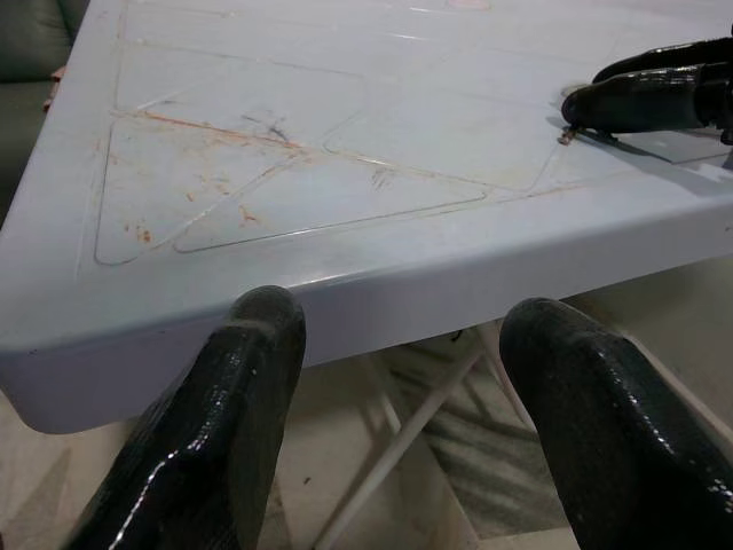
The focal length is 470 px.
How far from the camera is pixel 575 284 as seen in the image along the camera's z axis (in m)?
0.22

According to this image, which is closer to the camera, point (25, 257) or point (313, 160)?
point (25, 257)

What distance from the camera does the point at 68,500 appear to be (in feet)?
2.66

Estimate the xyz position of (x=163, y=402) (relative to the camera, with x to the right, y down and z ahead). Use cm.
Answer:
(-2.9, 1.8, 6.5)

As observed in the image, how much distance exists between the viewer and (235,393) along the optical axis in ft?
0.21

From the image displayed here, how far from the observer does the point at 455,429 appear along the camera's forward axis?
918mm

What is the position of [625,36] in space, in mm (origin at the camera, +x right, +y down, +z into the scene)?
(231, -215, 422)

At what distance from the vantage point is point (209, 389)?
64mm

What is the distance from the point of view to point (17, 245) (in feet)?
0.57

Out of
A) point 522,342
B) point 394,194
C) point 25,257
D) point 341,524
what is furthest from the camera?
point 341,524

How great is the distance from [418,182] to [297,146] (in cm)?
6.9

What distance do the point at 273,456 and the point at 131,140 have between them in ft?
0.71

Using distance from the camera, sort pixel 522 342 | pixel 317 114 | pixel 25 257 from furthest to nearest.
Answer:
pixel 317 114 → pixel 25 257 → pixel 522 342

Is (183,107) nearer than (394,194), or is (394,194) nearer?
(394,194)

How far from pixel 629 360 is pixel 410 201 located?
146 mm

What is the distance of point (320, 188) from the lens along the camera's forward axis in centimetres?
21.2

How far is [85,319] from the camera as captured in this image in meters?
0.15

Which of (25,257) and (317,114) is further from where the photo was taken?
(317,114)

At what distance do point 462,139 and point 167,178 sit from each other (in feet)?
0.50

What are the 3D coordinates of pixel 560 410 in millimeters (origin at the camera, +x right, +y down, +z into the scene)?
(32, 23, 79)

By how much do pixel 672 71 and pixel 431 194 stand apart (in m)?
0.14

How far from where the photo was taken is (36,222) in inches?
7.29
